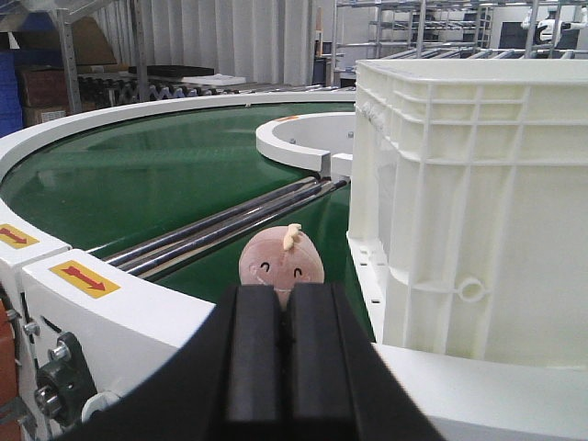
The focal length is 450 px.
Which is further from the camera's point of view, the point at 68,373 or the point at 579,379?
the point at 68,373

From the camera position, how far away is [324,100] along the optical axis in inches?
58.70

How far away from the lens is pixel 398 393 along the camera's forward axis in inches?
3.02

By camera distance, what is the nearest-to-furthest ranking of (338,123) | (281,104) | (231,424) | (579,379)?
1. (231,424)
2. (579,379)
3. (338,123)
4. (281,104)

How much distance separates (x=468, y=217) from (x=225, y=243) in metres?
0.375

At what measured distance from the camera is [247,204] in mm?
729

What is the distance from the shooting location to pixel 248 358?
0.287 ft

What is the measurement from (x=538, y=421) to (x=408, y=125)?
7.46 inches

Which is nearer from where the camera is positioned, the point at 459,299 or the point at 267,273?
the point at 459,299

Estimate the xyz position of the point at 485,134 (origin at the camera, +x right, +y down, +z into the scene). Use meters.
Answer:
(0.122, -0.039, 0.271)

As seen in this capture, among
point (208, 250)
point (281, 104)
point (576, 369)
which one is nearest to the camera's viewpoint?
point (576, 369)

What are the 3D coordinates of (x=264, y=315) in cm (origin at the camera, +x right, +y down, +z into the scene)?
(-0.3, 2.5, 10.0)

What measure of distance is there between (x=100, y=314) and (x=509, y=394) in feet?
0.985

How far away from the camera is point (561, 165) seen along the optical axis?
273 millimetres

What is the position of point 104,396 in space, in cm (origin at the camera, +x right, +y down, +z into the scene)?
(-15.1, 16.8, 39.4)

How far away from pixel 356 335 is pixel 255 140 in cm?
102.7

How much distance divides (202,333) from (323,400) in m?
0.030

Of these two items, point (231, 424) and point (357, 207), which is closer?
point (231, 424)

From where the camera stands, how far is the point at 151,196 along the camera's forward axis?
0.756 m

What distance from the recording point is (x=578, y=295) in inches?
12.22

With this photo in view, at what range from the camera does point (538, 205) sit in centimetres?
28.6

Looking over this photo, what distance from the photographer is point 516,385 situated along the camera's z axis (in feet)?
0.933

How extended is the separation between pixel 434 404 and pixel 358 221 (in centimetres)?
31.1
